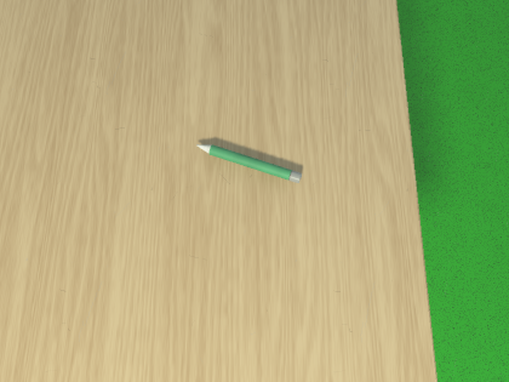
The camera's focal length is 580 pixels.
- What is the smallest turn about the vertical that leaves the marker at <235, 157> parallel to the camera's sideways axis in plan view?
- 19 deg
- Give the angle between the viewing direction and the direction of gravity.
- 22 deg
